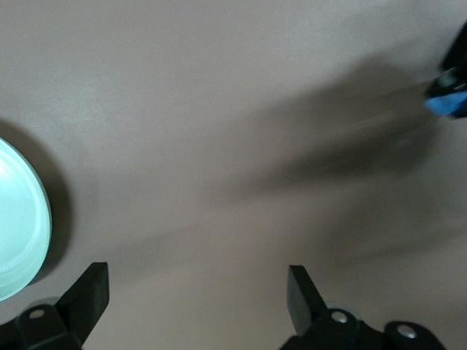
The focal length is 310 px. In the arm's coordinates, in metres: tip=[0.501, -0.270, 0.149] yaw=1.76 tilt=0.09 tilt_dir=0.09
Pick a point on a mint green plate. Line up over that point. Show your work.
Mint green plate: at (8, 227)
Spot straight below the gripper: (209, 197)
Error right in the picture: about -0.215 m
Error up in the picture: about -0.028 m
Picture right, in the arm's axes = (cos(yaw), sin(yaw)) = (cos(1.76), sin(1.76)) = (-0.188, 0.982)
Picture up, in the arm's axes = (-sin(yaw), cos(yaw)) = (-0.982, -0.188)
Move = error right * picture right + error up * picture up = -0.215 * (-0.188, 0.982) + (-0.028) * (-0.982, -0.188) = (0.068, -0.206) m
Goal = tip + move = (0.501, -0.270) + (0.068, -0.206) = (0.569, -0.476) m
Distance to move = sqrt(0.068^2 + (-0.206)^2) = 0.217 m
Lined up already (within 0.02 m)? 0.217 >= 0.02, so no
